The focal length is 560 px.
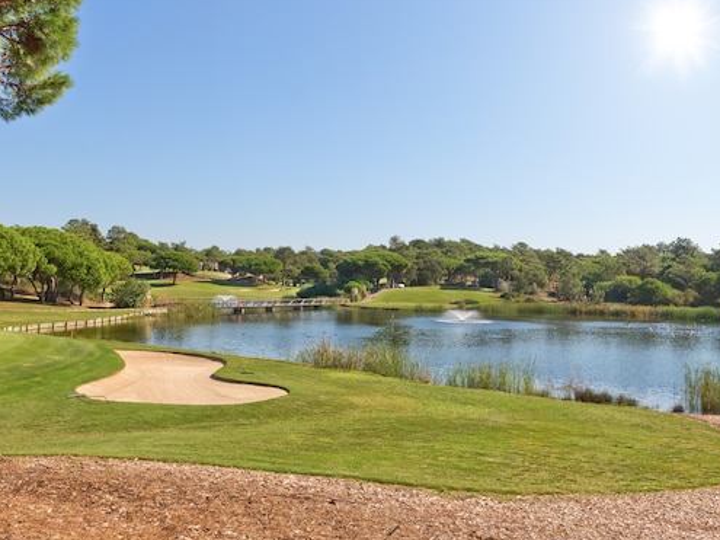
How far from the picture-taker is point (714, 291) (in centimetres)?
7678

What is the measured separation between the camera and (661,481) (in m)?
7.80

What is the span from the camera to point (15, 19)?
723 centimetres

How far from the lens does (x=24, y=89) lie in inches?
317

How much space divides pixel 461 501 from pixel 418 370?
1568 centimetres

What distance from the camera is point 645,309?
6369 cm

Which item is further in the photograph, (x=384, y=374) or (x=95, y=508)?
(x=384, y=374)

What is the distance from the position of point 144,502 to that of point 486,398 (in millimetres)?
11399

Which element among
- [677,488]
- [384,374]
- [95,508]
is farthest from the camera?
[384,374]

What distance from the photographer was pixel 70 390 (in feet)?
43.6

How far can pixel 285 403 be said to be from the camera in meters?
12.9

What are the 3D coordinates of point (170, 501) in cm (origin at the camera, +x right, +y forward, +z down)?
(-184, 550, 225)

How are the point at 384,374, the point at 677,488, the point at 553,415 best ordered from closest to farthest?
1. the point at 677,488
2. the point at 553,415
3. the point at 384,374

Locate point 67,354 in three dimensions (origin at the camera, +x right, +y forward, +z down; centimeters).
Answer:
(-882, 1712, 255)

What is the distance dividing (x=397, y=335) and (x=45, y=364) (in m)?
29.5

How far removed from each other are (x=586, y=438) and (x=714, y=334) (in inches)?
1614

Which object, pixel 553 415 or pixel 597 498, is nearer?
pixel 597 498

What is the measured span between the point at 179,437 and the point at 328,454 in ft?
9.00

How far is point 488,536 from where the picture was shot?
5167mm

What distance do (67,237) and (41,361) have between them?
4560 cm

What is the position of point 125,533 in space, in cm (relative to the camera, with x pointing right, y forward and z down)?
(-189, 456, 213)

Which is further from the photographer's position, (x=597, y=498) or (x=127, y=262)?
(x=127, y=262)

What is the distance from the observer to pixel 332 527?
509cm
